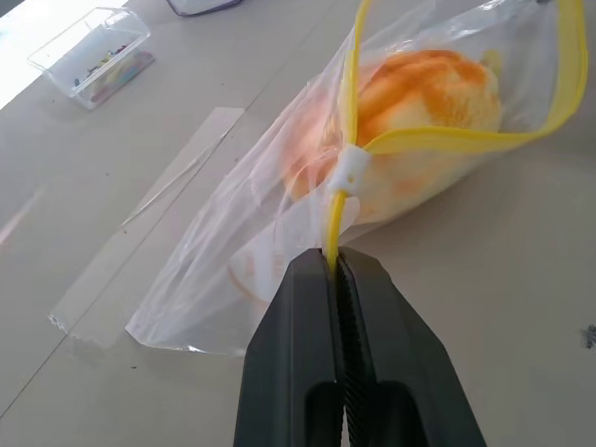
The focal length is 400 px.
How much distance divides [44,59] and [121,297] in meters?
0.355

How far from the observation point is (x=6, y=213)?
32.4 centimetres

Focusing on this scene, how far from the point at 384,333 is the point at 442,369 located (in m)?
0.010

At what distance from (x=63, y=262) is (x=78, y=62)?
290 mm

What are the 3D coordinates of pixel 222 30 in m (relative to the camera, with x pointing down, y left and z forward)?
(-0.190, 0.074, 0.390)

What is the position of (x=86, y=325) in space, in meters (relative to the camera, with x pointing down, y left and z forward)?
(0.054, 0.112, 0.207)

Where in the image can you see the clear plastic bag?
(271, 236)

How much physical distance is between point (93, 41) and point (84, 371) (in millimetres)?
407

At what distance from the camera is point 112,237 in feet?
0.811

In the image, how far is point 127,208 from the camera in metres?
0.260

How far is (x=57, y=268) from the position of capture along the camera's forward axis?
249mm

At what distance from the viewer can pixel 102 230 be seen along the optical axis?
0.841 feet

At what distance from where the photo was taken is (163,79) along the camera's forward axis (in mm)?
372

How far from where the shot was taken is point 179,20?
1.500 feet

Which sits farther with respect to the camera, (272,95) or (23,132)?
(23,132)

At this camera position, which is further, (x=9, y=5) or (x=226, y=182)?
(x=9, y=5)

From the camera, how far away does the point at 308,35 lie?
315 millimetres
